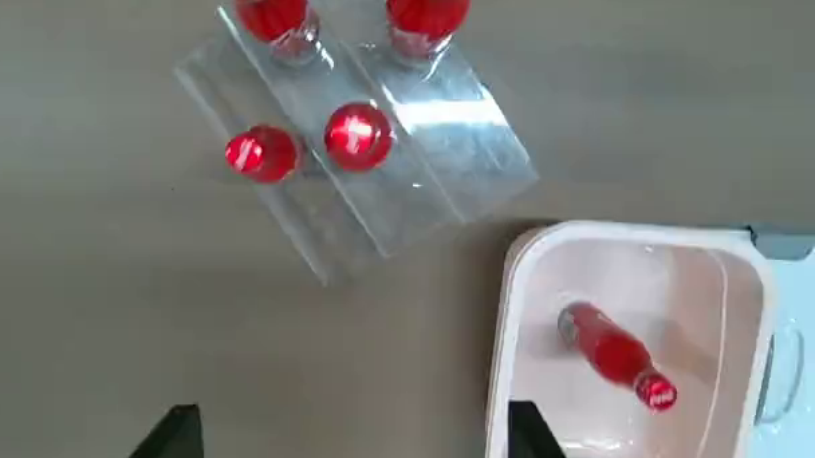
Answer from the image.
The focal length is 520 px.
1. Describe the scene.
Several red bottles stand on or beside clear plastic sheeting on a brownish-grey surface. Another red bottle lies inside a pale, open container at the lower right. Dark gripper tips show at the bottom edge.
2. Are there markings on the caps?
Yes, the red caps have pale, script-like markings on them.
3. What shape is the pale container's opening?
It is roughly rectangular with rounded corners.
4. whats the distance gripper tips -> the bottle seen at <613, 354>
405 mm
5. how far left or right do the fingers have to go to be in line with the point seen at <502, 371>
right by 111 mm
